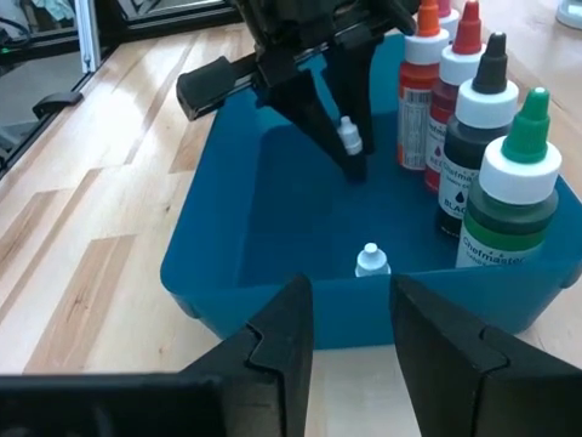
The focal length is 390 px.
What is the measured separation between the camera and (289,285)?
0.320ft

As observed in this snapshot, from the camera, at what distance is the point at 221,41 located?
0.605 m

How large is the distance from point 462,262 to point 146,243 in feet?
0.731

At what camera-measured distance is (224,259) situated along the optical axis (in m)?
0.248

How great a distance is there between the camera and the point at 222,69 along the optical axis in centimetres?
24.4

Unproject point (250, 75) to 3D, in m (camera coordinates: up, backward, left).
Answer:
(0.090, -0.251, 0.025)

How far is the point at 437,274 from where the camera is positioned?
15.3cm

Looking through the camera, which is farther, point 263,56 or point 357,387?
point 263,56

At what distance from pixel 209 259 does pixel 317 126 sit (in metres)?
0.117

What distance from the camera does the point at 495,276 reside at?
0.491 feet

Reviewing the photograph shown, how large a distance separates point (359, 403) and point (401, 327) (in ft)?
0.373

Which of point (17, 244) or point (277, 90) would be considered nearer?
point (277, 90)

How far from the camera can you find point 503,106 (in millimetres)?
176

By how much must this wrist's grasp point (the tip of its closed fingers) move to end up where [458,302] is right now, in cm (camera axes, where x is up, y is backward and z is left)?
(-1.8, -5.8, -5.6)

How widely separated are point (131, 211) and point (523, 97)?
1.179 feet

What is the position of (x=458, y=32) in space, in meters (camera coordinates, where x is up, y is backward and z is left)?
(0.101, -0.207, -0.091)

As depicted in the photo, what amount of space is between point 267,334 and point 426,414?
38 mm

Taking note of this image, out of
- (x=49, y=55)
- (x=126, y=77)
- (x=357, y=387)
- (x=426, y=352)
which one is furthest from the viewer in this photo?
(x=49, y=55)

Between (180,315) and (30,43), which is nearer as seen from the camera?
(180,315)

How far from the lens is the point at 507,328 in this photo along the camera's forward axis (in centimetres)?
18.3

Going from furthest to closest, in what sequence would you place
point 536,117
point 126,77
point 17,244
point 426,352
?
1. point 126,77
2. point 17,244
3. point 536,117
4. point 426,352

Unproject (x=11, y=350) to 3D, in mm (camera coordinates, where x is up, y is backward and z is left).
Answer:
(-82, -252, 173)

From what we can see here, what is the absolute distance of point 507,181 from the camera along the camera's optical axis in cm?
14.2

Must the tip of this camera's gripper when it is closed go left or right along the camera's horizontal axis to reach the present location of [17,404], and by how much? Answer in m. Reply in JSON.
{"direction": "left", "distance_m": 0.042}

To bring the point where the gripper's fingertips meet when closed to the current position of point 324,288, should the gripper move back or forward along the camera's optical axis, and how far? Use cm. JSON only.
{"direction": "forward", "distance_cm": 5.2}

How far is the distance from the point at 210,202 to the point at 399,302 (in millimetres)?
164

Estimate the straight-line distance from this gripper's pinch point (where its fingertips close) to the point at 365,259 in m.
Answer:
0.087
